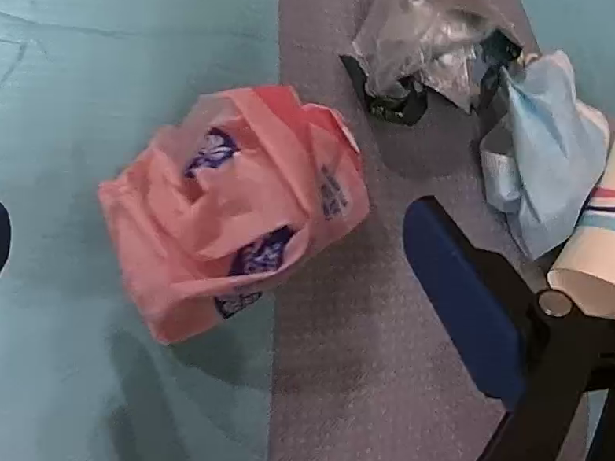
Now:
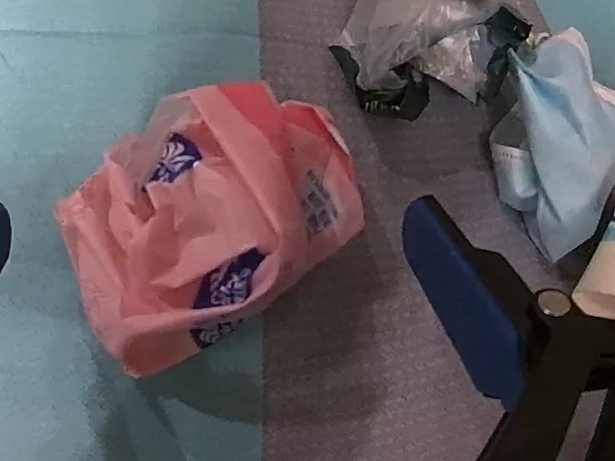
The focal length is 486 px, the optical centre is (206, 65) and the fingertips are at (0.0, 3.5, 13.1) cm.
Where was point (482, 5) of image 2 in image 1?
[480, 27]
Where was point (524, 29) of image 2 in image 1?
[515, 50]
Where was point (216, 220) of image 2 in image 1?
[255, 202]
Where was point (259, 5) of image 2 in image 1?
[278, 13]
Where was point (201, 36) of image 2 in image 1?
[226, 39]
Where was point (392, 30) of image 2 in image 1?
[398, 45]
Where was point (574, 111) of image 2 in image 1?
[556, 125]
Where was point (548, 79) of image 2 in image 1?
[535, 95]
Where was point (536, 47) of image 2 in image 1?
[526, 66]
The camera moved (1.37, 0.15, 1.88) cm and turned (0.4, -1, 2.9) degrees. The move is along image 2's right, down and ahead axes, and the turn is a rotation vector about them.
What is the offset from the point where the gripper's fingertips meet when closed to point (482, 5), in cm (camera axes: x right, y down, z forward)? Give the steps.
Same point in image 1: (480, 27)
Lens distortion: noticeable, but triangulation still works here
Without the rotation = (480, 27) rotated by (-0.4, 1, -2.9) degrees = (489, 16)
Shift in y = 16 - 5 = 11 px
Pixels from centre = 16 - 65 = -49 px
Depth = (focal length * move down - pixels from centre * move ahead) / shift = (486 * 0.15 - (-49) * 1.88) / 11 = (72.9 - (-92.12)) / 11 = 165.02 / 11 = 15.0 cm
Right of the camera ≈ 9.7 cm
Down from the camera ≈ -2.1 cm
Offset = (right, down, depth) - fingertips = (9.7, -2.1, 15.0) - (0.0, 3.5, 13.1) = (9.7, -5.6, 1.9) cm
Between the fingers? no
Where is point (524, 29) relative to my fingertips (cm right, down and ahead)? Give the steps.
Same point in image 1: (515, 50)
Lens distortion: too large to triangulate
Estimated depth ≈ 15.7 cm
Right of the camera ≈ 12.2 cm
Down from the camera ≈ -1.4 cm
Offset = (right, down, depth) - fingertips = (12.2, -1.4, 15.7) - (0.0, 3.5, 13.1) = (12.2, -4.9, 2.6) cm
Between the fingers? no
